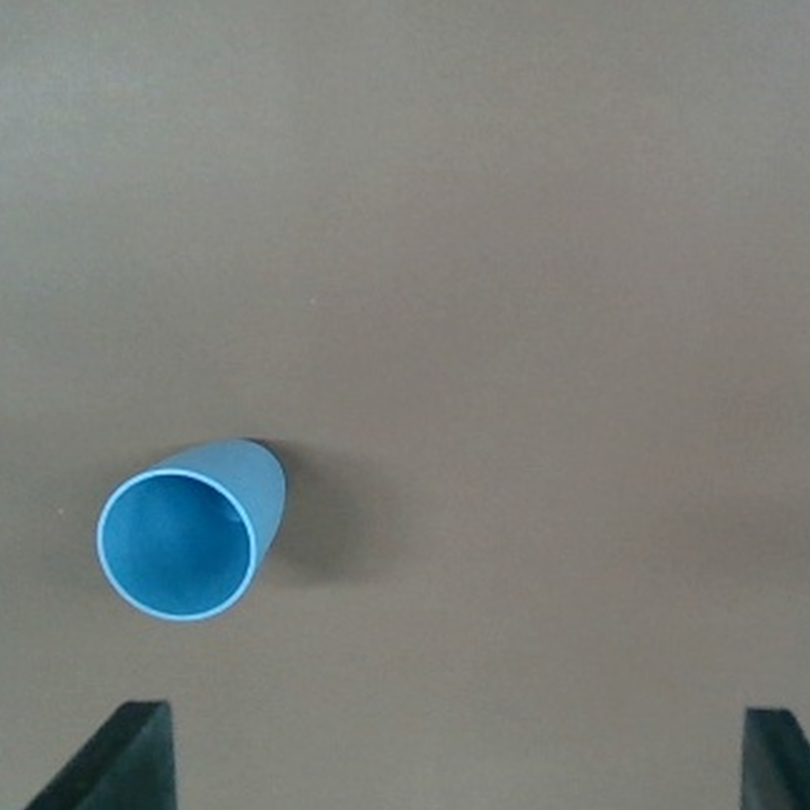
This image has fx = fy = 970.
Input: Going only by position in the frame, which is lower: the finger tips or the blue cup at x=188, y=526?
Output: The finger tips are lower in the frame.
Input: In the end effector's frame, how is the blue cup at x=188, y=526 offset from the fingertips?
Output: Go 17.6 cm to the left, 6.5 cm down and 36.9 cm forward.
